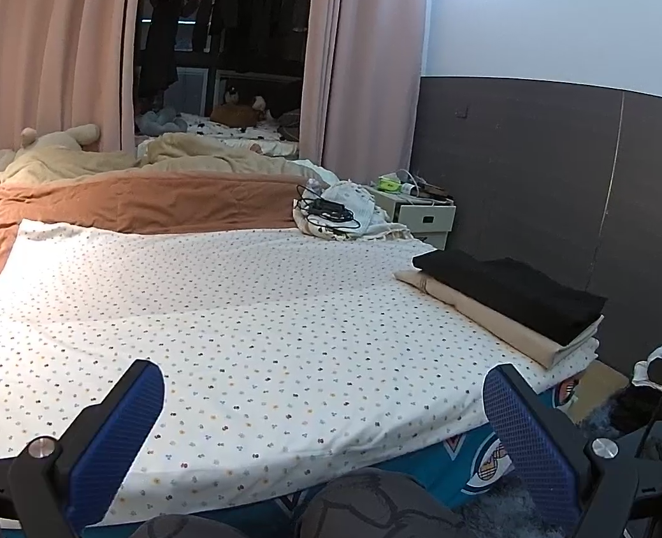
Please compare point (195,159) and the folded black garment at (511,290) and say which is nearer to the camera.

The folded black garment at (511,290).

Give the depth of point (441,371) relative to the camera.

56.2 centimeters.

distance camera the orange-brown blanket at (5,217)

77.9 centimeters.

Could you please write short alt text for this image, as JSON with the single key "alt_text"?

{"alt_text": "A gripper's view of a bed with a patterned white sheet, folded fabric and blankets, in front of pink curtains."}

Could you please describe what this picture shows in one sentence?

A bedroom with a bed covered in a white patterned sheet, with folded fabric on one corner, blankets along the far side, pink curtains behind it, and two blue-padded gripper fingers in the foreground.

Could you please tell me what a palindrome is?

A palindrome is a word or phrase that reads the same forwards and backwards, such as "level".

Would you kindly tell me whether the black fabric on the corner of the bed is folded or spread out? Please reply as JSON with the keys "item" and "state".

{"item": "black fabric", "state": "folded"}

